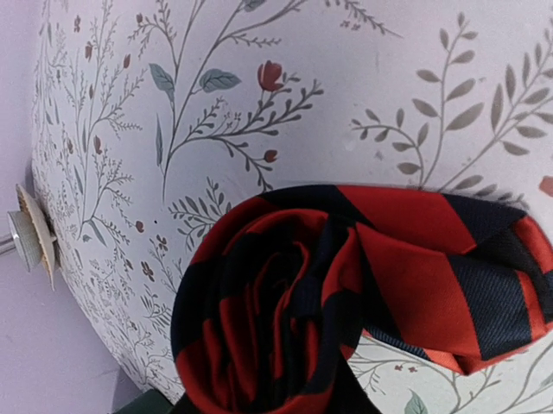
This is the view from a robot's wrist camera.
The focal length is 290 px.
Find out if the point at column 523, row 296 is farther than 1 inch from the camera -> yep
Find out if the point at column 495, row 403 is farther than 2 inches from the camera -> yep
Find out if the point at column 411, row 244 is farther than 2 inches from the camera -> yep
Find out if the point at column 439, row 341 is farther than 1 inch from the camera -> yep
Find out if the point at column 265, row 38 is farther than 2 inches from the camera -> yep
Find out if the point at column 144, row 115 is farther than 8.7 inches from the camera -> nope
